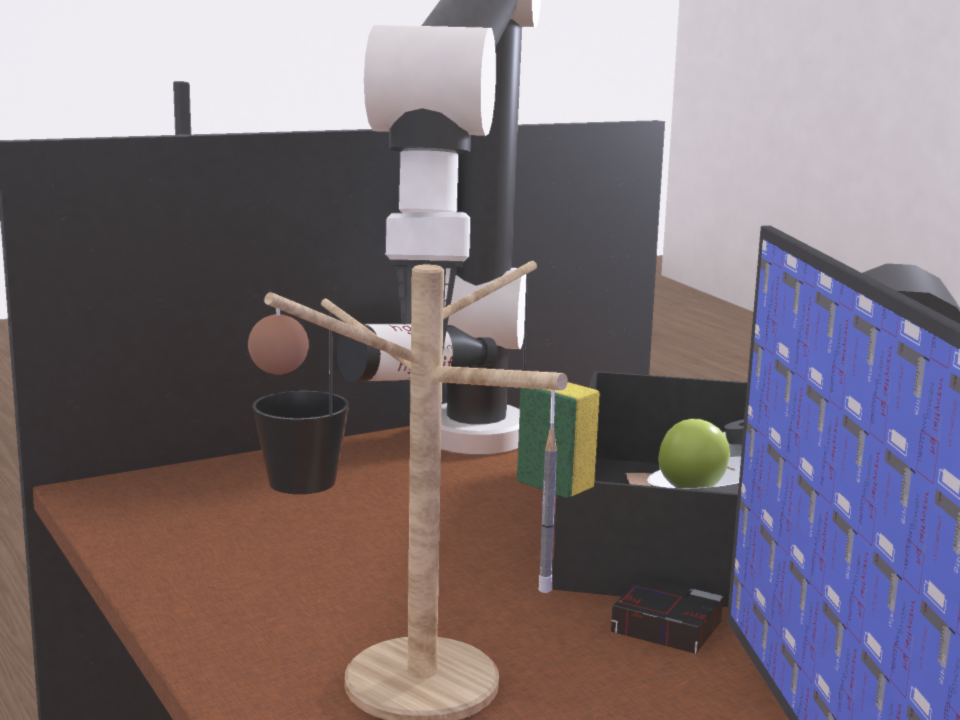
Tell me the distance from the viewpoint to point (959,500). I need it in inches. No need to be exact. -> 25 in.
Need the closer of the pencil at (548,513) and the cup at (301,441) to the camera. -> The pencil.
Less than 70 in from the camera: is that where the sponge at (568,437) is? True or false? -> True.
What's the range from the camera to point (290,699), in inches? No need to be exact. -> 43 in.
